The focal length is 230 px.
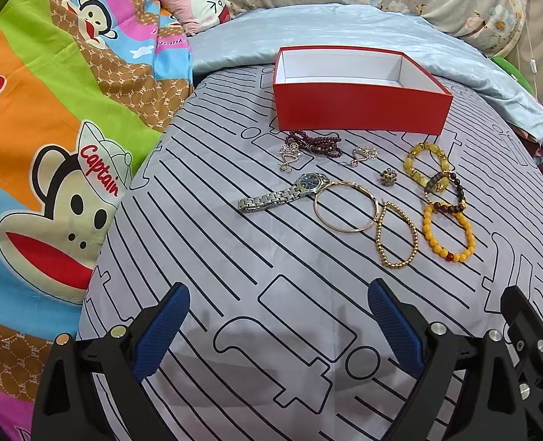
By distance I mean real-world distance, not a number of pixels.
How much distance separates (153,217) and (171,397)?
0.180 metres

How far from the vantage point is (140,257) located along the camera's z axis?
203 millimetres

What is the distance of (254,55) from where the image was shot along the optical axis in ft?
1.312

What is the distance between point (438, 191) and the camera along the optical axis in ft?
0.653

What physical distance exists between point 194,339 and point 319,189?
6.79 inches

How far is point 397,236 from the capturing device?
181 millimetres

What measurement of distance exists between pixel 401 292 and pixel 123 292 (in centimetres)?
24.8

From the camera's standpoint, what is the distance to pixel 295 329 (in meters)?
0.154

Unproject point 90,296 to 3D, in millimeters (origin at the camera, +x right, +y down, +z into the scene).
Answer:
(-196, 83, 182)

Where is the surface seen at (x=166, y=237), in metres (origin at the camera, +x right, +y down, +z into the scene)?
(-0.105, 0.017, 0.213)

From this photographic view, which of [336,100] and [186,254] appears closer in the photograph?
[186,254]

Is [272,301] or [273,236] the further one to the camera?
[273,236]

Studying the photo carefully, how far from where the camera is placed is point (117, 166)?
0.266 meters

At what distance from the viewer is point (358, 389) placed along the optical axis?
122 mm

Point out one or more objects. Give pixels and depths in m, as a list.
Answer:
- box (359, 111): 0.237 m
- jewelry (355, 197): 0.209 m

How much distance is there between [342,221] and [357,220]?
1.3 centimetres

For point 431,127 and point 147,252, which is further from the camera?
point 431,127

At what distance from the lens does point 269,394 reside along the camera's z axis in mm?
129
